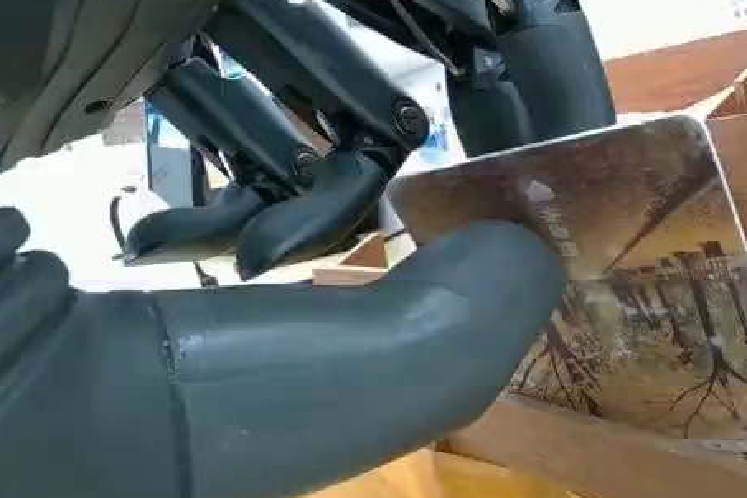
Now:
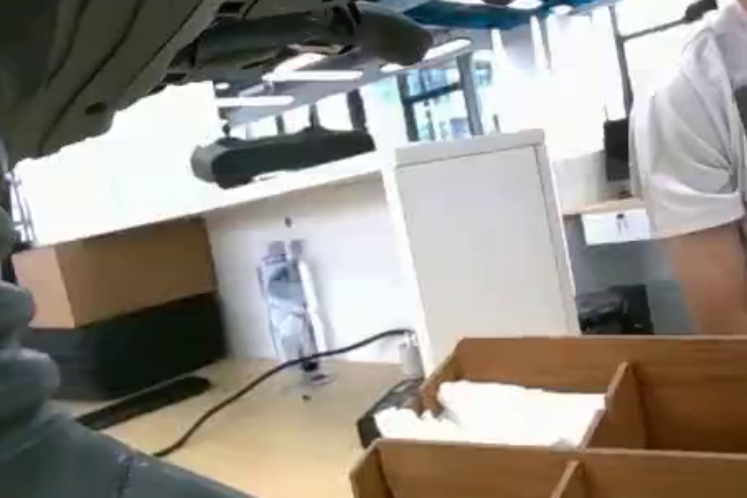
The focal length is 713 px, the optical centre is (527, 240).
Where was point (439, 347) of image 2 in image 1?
hidden
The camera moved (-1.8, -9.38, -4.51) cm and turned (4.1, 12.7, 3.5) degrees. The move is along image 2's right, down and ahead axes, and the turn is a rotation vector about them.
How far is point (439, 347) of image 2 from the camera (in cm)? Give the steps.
Same point in image 1: hidden, so can't triangulate
Depth ~ 59.3 cm
